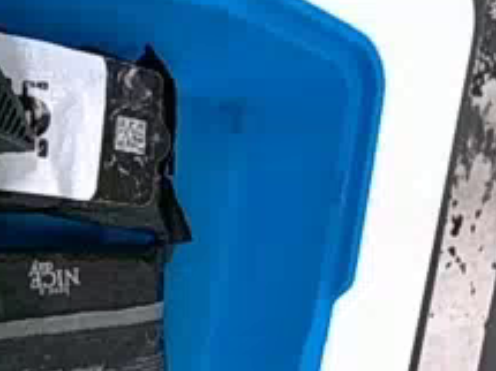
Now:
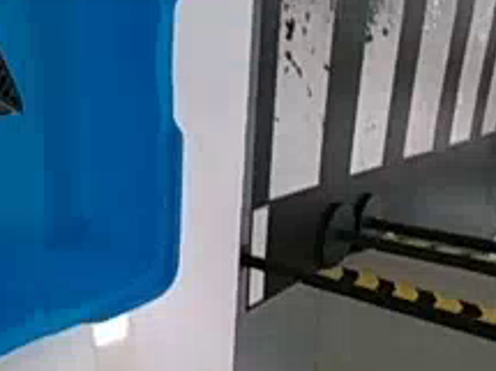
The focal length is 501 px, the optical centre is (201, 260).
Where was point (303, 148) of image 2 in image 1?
[459, 349]
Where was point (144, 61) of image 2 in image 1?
[285, 369]
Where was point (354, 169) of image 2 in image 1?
out of view
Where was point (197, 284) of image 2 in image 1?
out of view
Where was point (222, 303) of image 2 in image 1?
out of view
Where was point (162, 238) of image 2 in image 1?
out of view
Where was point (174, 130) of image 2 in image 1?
out of view
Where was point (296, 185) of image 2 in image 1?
out of view
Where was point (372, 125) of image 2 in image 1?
out of view
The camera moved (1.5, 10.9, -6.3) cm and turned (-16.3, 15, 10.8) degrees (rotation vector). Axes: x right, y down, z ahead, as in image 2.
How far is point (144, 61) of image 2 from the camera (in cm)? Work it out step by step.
In image 1: (285, 369)
Lens distortion: small
Without the rotation = (285, 369) rotated by (16.3, -15, -10.8) degrees = (158, 220)
Shift in y = 220 - 61 = 159 px
Pixels from centre = 220 - 260 = -40 px
Depth = (focal length * move down - pixels from centre * move ahead) / shift = (501 * 10.9 - (-40) * (-6.3)) / 159 = (5460.9 - 252) / 159 = 5208.9 / 159 = 32.8 cm
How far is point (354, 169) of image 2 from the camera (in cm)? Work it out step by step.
In image 1: out of view, so can't triangulate
Estimated depth ~ 252.6 cm
